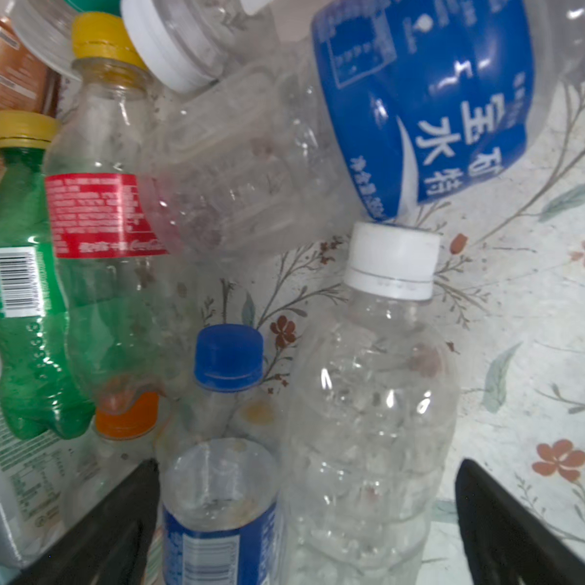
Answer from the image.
how should u move the fingers to reach the plastic bottles (side, height, depth)
A) left: 2.1 cm, up: 1.3 cm and forward: 1.5 cm B) right: 2.1 cm, up: 1.3 cm and forward: 1.5 cm
B) right: 2.1 cm, up: 1.3 cm and forward: 1.5 cm
